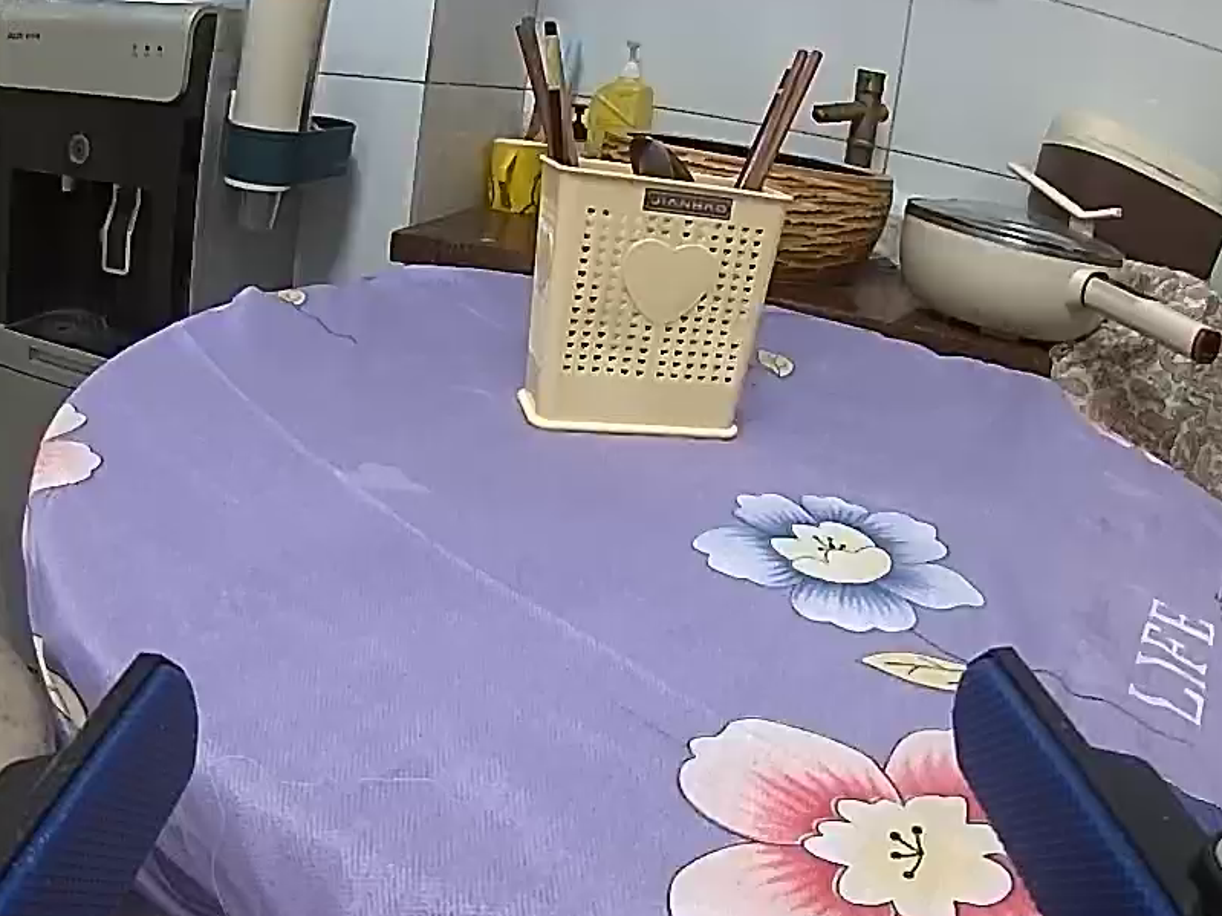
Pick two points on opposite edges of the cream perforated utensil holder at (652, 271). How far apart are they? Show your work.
Physical span ≈ 13.9 cm
Edge pixels: (533, 292), (760, 316)
Span in the image = sqrt((760 - 533)^2 + (316 - 292)^2) = 228 px
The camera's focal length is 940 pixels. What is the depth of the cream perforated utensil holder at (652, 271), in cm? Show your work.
Distance = focal length * physical span / span in the image = 940 * 13.9 / 228 = 57.3 cm
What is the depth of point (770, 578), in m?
0.42
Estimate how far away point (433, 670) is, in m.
0.32
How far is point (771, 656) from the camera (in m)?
0.36
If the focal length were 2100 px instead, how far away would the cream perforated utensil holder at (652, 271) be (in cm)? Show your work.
Distance = focal length * physical span / span in the image = 2100 * 13.9 / 228 = 128.0 cm
